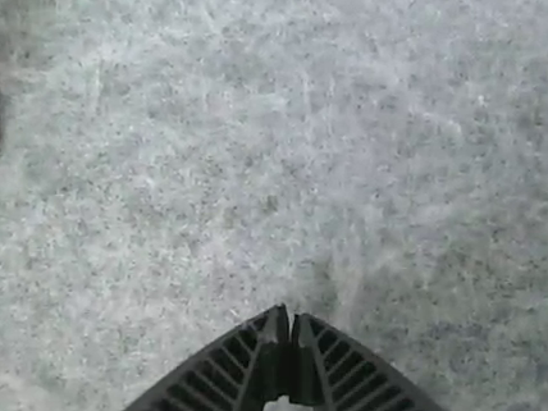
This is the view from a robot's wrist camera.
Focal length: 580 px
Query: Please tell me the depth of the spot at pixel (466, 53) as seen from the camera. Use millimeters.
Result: 154
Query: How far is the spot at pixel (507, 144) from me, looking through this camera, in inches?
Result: 5.7
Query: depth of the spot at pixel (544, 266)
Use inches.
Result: 5.2
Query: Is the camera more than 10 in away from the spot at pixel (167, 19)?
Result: Nope
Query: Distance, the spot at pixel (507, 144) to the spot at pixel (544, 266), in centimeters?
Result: 3.3
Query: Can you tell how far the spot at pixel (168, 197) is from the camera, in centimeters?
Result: 16.0
